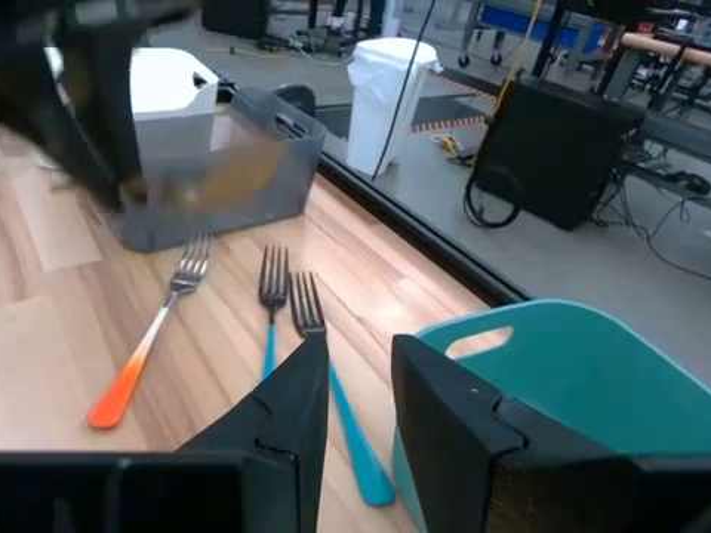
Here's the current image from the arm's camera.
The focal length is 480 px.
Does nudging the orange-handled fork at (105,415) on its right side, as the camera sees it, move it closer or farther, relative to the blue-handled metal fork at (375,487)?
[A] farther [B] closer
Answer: [A]
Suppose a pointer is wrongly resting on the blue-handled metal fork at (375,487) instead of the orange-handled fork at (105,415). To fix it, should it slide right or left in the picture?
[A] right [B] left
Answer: [B]
